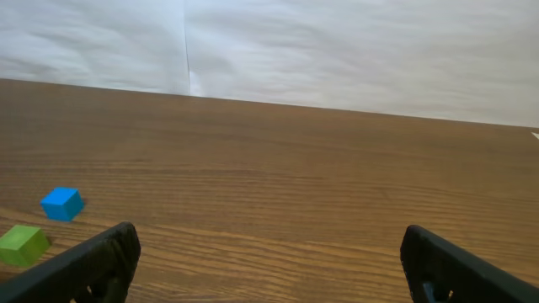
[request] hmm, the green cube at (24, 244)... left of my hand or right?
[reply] left
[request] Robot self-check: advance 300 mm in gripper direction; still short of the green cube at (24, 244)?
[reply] No
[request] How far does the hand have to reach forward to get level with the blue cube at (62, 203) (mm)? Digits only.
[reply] 161
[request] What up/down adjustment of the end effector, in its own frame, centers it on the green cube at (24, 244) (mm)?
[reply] down 120
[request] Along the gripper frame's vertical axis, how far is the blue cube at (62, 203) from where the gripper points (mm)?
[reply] down 116
